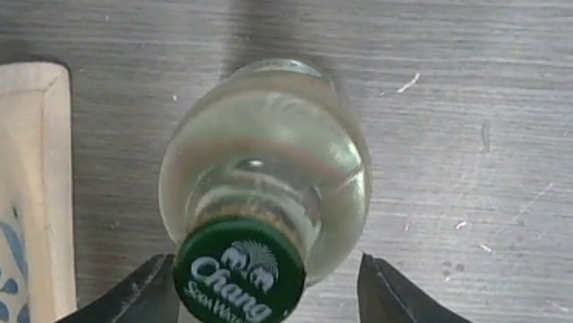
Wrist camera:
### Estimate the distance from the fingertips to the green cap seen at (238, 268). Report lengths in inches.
1.2 in.

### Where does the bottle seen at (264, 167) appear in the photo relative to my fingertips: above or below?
Above.

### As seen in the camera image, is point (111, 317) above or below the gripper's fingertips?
Below.

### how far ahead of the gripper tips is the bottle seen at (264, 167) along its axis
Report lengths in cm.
1.4 cm.

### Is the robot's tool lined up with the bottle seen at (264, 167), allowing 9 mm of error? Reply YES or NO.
NO.

